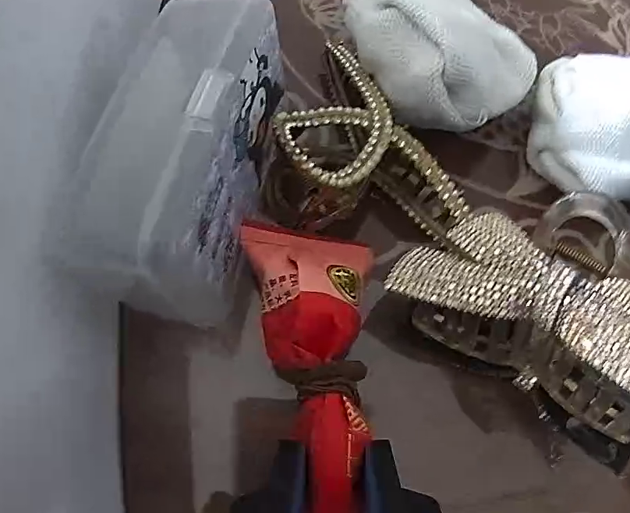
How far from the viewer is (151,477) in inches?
5.33

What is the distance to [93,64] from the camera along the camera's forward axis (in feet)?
0.42

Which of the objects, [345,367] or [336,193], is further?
[336,193]

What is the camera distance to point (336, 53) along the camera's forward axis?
17.4cm

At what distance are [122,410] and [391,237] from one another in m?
0.11

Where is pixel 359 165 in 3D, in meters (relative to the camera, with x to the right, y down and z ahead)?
(0.013, -0.028, 0.145)

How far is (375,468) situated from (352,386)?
28 mm

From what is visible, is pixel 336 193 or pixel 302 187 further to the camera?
pixel 302 187

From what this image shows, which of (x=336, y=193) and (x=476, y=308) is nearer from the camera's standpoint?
(x=476, y=308)

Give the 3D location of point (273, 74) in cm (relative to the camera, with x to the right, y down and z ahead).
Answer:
(-1.3, -5.8, 14.5)

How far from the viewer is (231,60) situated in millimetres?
119

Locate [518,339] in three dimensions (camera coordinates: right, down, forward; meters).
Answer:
(0.057, 0.022, 0.124)

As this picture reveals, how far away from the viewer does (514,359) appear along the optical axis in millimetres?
134

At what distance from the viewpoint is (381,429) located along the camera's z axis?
0.14m

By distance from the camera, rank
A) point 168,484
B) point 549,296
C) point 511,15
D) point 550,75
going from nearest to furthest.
point 549,296 → point 168,484 → point 550,75 → point 511,15

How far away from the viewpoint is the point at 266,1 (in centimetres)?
12.9

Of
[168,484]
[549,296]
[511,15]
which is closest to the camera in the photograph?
[549,296]

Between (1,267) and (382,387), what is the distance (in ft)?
0.38

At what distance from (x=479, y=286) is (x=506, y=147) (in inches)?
3.54

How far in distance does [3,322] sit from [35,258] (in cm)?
2.0

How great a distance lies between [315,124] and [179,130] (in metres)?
0.05

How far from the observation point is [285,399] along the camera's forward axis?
14.6 cm

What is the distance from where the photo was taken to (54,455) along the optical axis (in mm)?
95
